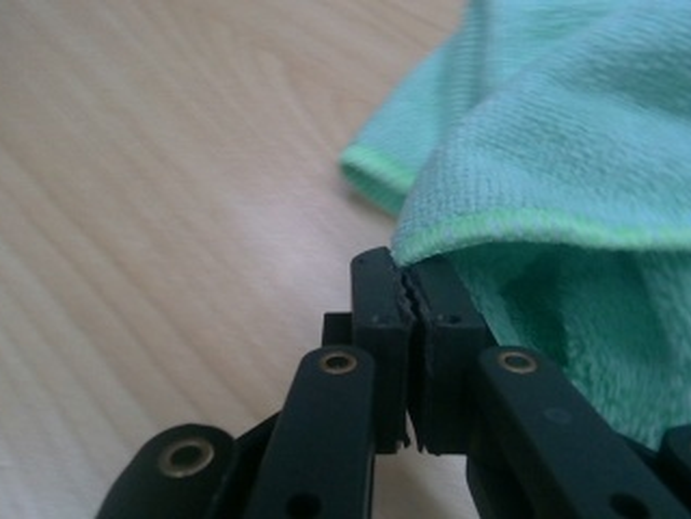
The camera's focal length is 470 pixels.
How far away does the green cloth at pixel 612,163 sit from the point where this was shot? A rough figure will do. Reply in plain English. I'd say 11 cm.
From where the camera stands, is the surface at 558,225 or the surface at 7,234 closer? Reply in plain English. Looks like the surface at 558,225.
Quick one: depth of the surface at 350,178? A rough figure will do. Reply in plain English. Approximately 17 cm.
depth from camera for the surface at 633,323
A rough figure will do. Reply in plain English. Close to 10 cm.
Range to the surface at 294,158? A rough figure will do. Reply in plain English. Estimated at 17 cm.
Who is nearer to the camera, the surface at 534,22 or the surface at 508,370? Reply in plain English. The surface at 508,370 is closer.
